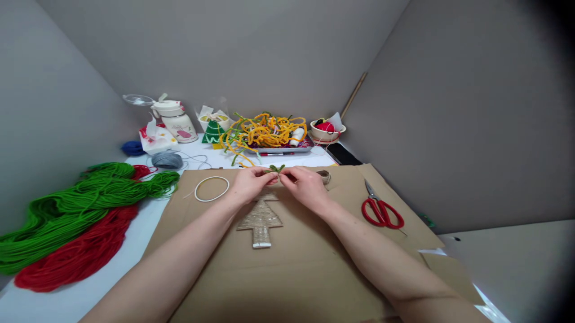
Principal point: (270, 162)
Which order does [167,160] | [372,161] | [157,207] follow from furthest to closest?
1. [372,161]
2. [167,160]
3. [157,207]

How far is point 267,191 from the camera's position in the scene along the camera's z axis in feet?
1.178

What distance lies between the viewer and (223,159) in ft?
1.557

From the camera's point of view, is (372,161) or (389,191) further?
(372,161)

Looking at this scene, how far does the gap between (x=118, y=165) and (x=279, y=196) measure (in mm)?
413

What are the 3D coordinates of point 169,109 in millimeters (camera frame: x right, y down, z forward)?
(-310, -215, 429)

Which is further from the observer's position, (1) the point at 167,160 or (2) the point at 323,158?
(2) the point at 323,158

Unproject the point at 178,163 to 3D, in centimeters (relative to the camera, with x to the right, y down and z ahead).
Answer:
(-26.9, 0.7, 41.0)

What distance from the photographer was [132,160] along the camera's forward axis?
0.457 metres

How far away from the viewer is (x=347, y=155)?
1.856 feet

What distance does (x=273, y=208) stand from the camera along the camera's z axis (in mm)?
326

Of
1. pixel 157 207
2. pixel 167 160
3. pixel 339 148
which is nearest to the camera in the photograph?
pixel 157 207

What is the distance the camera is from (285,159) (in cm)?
49.5

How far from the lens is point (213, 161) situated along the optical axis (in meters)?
0.459

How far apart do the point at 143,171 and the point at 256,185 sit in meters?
0.359

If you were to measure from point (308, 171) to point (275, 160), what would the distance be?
0.731 ft

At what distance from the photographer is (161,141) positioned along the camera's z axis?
1.476 ft

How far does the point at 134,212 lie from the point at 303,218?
38.2 cm

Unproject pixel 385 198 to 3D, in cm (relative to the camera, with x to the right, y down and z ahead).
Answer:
(31.2, 13.3, 37.8)

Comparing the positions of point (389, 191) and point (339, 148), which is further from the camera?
point (339, 148)

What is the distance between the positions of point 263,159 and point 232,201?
10.29 inches

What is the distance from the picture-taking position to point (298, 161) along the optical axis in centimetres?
49.0

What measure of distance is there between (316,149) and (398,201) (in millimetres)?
315
